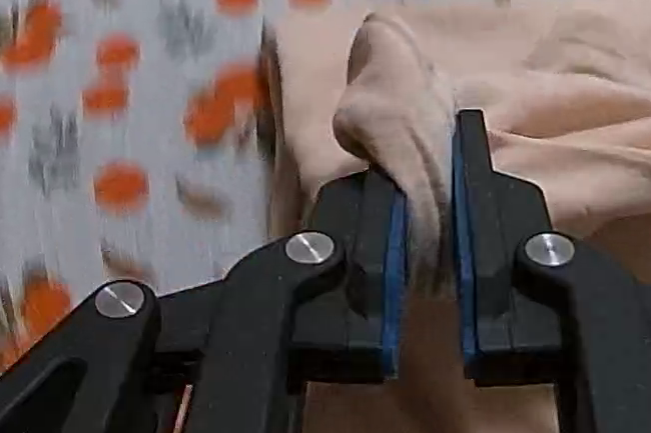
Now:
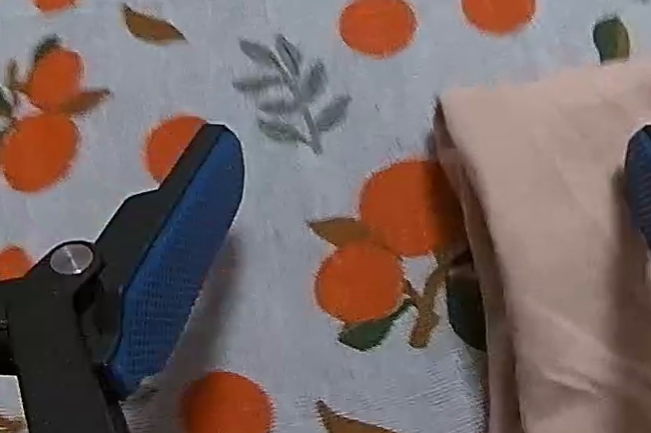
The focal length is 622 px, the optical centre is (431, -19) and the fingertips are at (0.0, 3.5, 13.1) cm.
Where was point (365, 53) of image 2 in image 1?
[228, 13]
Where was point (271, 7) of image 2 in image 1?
out of view
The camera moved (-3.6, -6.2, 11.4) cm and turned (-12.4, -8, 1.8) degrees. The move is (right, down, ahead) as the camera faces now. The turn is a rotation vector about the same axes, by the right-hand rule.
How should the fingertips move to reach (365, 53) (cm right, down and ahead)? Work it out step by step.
Match in image 1: (228, 13)
Lens distortion: small
Without the rotation = (228, 13) rotated by (12.4, 8, -1.8) degrees = (318, -117)
Shift in y = -117 - 53 = -170 px
Pixels from centre = -117 - (-19) = -98 px
Depth = (focal length * move down - pixels from centre * move ahead) / shift = (622 * (-6.2) - (-98) * 11.4) / (-170) = (-3856.4 - (-1117.2)) / (-170) = -2739.2 / (-170) = 16.1 cm
Right of the camera = (x - centre x) * depth / focal length = (365 - 431) * 16.1 / 622 = -1.7 cm
Down from the camera = (y - centre y) * depth / focal length = (53 - (-19)) * 16.1 / 622 = 1.9 cm
From the fingertips = (right, down, depth) - fingertips = (-1.7, 1.9, 16.1) - (0.0, 3.5, 13.1) = (-1.7, -1.6, 3.0) cm
Between the fingers? no
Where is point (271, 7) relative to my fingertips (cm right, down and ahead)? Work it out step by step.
Match in image 1: out of view, so can't triangulate
Depth by eye: about 17.1 cm
Right of the camera = (x - centre x) * depth / focal length = (271 - 431) * 17.1 / 622 = -4.4 cm
Down from the camera = (y - centre y) * depth / focal length = (7 - (-19)) * 17.1 / 622 = 0.7 cm
From the fingertips = (right, down, depth) - fingertips = (-4.4, 0.7, 17.1) - (0.0, 3.5, 13.1) = (-4.4, -2.8, 4.0) cm
Between the fingers? no
